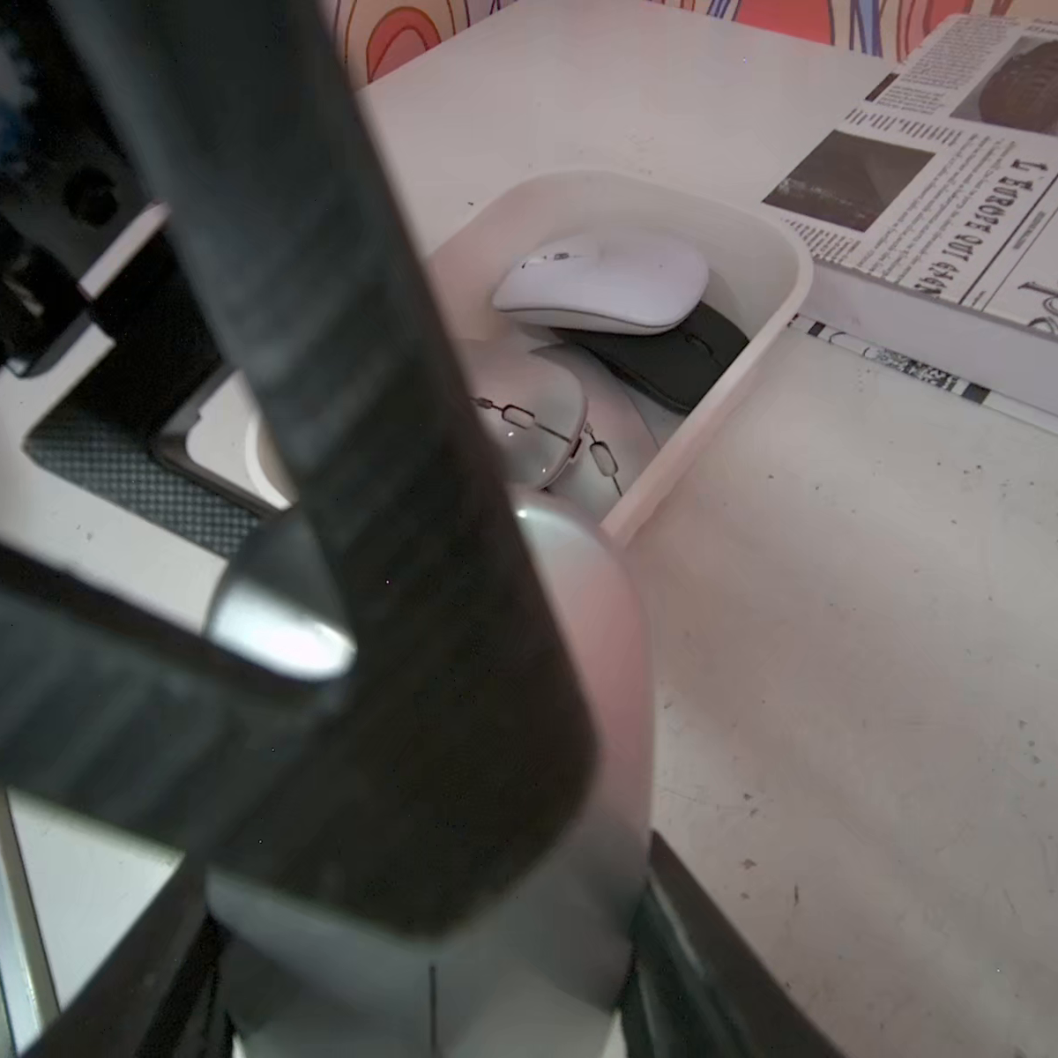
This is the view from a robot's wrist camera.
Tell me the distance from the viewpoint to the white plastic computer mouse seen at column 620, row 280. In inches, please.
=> Roughly 11.7 inches from the viewpoint.
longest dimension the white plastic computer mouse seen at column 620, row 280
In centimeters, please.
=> About 10.2 centimeters.
